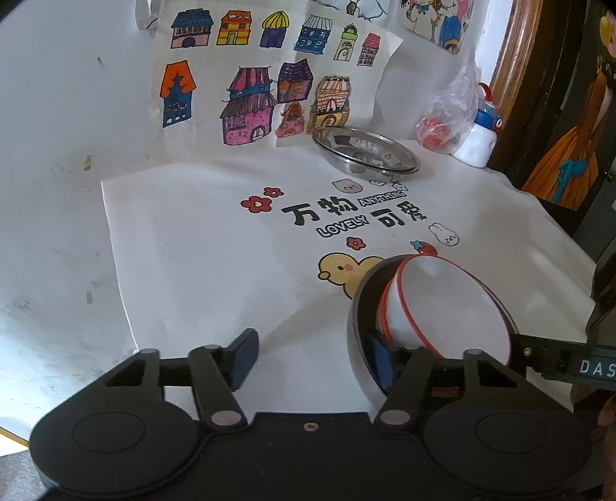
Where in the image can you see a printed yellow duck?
(338,271)

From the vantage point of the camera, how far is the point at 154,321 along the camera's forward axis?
175 millimetres

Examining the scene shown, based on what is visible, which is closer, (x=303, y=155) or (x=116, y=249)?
(x=116, y=249)

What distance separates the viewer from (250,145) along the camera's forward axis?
37.8 cm

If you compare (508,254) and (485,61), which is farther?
(485,61)

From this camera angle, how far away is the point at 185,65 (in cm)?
24.5

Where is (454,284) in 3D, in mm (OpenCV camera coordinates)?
(93, 12, 169)

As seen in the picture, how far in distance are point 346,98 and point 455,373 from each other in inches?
18.07

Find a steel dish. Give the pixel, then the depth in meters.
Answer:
(366, 154), 0.425 meters

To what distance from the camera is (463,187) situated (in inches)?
17.63

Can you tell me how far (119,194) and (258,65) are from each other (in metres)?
0.231

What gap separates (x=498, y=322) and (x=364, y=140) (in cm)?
37.8

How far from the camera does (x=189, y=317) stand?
0.604ft

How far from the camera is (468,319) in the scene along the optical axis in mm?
158

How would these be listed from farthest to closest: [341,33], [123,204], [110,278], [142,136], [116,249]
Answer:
[110,278] > [341,33] > [142,136] > [123,204] > [116,249]

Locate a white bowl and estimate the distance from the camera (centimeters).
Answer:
(442, 304), 16.5 centimeters

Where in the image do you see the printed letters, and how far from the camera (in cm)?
(344, 225), 29.1 cm

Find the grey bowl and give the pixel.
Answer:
(355, 327)

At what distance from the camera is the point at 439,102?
0.491 meters

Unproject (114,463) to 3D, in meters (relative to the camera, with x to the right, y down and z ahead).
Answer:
(-0.039, 0.039, 0.036)

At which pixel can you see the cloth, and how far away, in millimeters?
(200, 247), 232 millimeters

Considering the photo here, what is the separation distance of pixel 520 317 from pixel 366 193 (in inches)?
9.35

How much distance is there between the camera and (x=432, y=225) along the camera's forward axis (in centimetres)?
33.0
